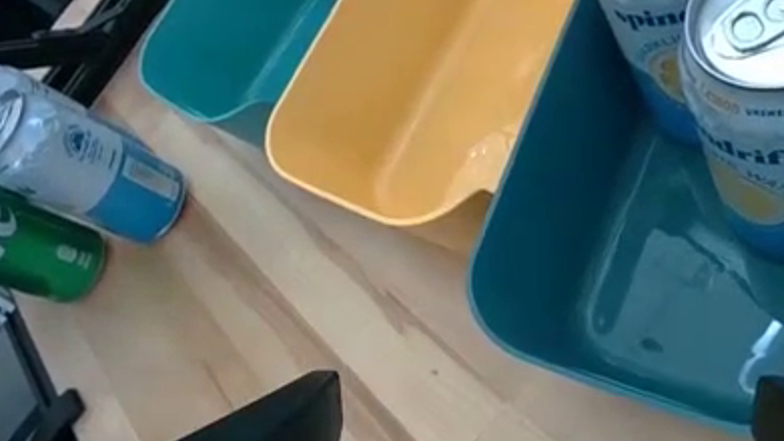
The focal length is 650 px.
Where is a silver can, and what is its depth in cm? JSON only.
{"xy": [47, 149], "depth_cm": 40.3}
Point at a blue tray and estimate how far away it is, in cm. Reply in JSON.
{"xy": [620, 293], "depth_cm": 30.2}
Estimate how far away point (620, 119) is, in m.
0.306
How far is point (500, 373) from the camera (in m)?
0.321
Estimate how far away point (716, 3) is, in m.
0.191
